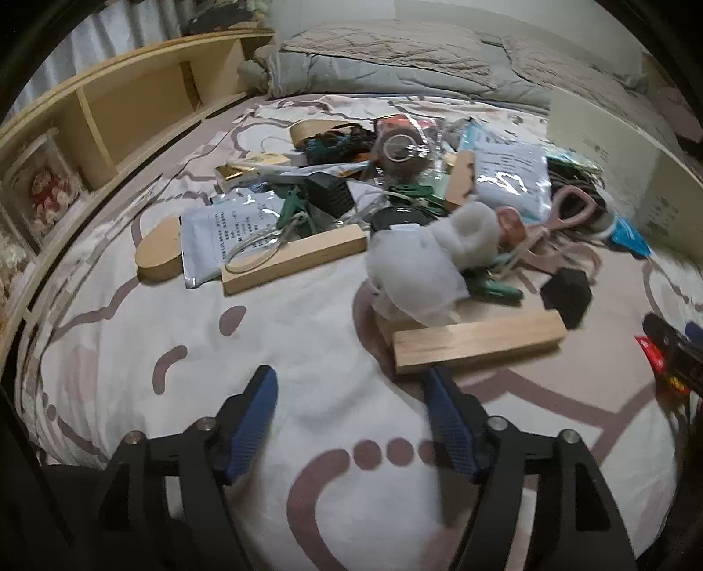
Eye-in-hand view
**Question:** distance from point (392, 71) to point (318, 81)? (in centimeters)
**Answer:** 22.3 cm

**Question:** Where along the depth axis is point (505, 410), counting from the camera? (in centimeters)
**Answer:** 10.1 cm

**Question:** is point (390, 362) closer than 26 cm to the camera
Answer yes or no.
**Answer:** yes

